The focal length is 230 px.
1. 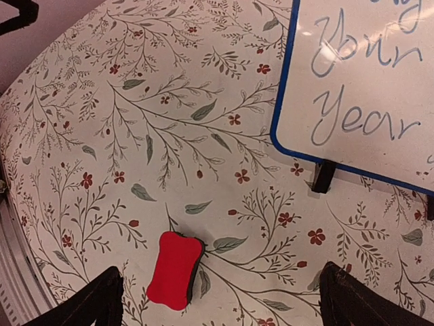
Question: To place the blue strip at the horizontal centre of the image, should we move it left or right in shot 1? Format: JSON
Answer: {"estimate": "left"}

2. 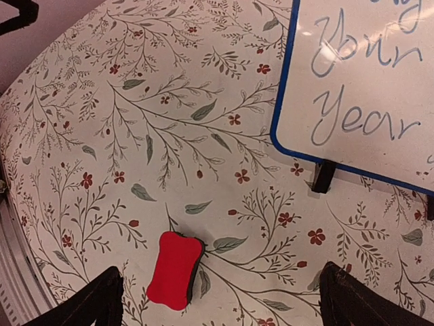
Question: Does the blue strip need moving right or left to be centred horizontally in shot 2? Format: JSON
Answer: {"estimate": "left"}

